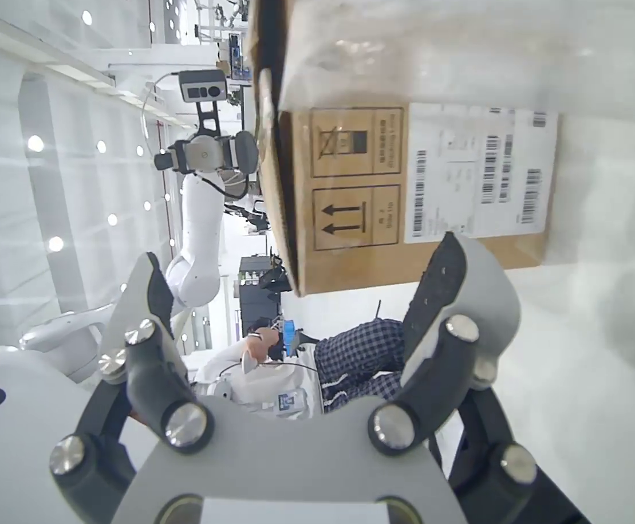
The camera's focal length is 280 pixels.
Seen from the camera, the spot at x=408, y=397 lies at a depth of 66 mm.
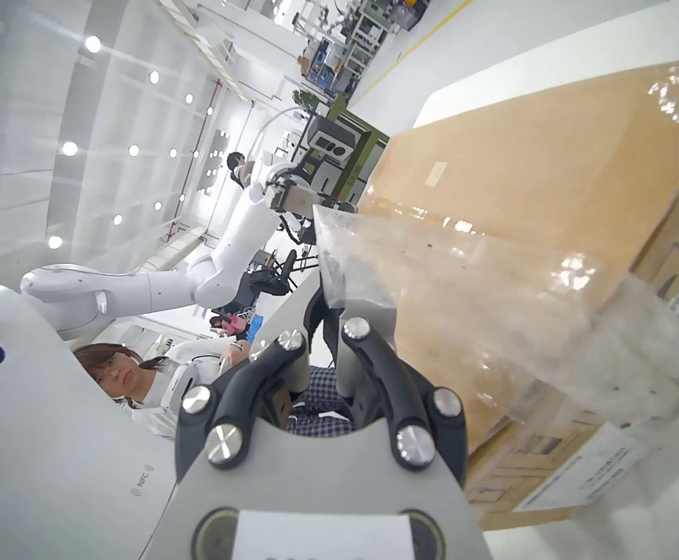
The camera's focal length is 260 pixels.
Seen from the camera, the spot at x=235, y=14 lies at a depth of 4663 mm.
